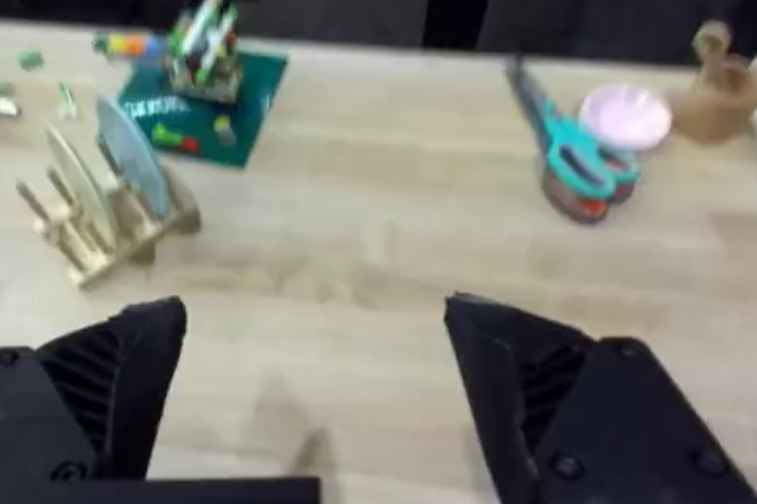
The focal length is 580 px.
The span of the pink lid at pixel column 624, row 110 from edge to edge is 8.1 centimetres.
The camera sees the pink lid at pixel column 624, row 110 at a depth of 56.5 centimetres.
